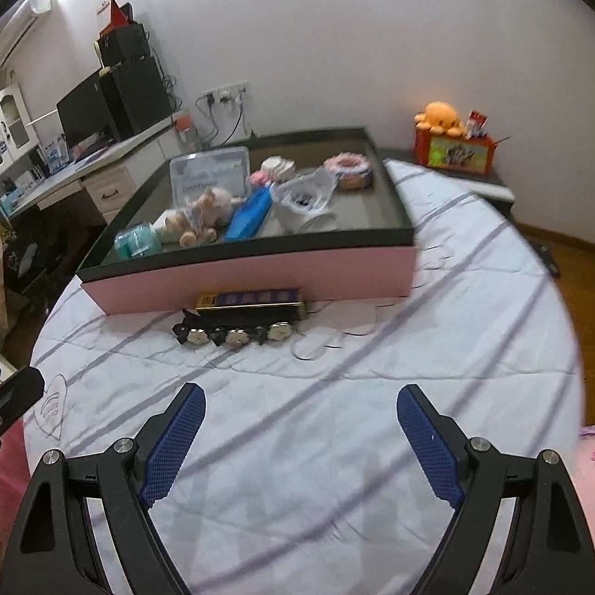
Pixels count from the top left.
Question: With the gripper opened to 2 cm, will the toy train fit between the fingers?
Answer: no

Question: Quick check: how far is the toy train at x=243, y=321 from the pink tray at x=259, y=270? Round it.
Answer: 4 cm

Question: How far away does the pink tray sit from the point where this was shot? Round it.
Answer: 18 cm

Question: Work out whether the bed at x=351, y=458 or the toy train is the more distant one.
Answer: the toy train

